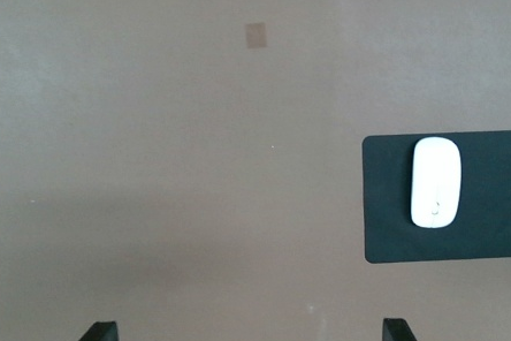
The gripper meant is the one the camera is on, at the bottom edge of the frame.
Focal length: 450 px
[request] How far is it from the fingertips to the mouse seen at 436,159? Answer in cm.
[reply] 43.7 centimeters
